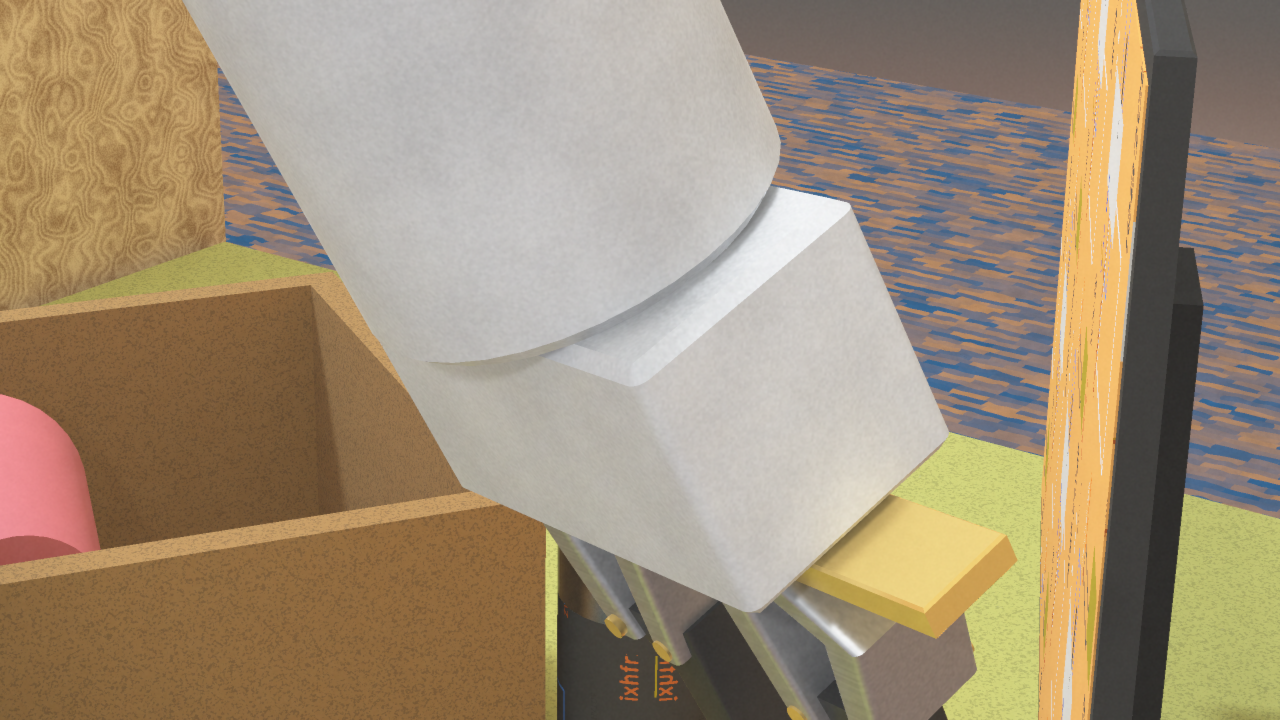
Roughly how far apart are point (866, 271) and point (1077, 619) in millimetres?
256

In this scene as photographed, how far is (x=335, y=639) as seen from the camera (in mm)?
824

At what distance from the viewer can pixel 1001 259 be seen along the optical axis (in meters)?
4.441

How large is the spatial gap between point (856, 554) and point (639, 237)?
0.061 metres

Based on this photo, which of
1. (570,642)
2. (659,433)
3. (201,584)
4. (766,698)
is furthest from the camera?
(570,642)

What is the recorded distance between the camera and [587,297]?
343 millimetres

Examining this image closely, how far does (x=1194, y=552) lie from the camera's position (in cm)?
120.1

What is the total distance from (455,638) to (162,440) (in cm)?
25.1

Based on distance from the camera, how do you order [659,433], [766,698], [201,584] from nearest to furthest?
[659,433] → [766,698] → [201,584]

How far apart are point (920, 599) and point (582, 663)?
0.525 metres

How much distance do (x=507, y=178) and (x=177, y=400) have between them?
2.390 feet

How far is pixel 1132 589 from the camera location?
48.7cm

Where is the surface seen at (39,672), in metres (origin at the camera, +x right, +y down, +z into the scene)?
(-0.196, 0.102, 0.784)

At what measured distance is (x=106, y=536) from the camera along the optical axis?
1045 mm

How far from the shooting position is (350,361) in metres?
1.000

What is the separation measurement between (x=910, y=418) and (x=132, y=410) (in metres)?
0.711

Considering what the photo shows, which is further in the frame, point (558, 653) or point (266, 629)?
point (558, 653)

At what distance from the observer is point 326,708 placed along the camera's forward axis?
0.832 metres

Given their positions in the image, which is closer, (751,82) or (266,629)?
(751,82)

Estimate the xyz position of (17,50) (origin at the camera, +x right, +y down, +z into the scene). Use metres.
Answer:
(-0.380, -0.189, 1.468)

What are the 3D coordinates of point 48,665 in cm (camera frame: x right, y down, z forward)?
(-19.3, 10.0, 78.5)

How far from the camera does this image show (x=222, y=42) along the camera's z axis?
33.6cm

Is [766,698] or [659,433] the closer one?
[659,433]
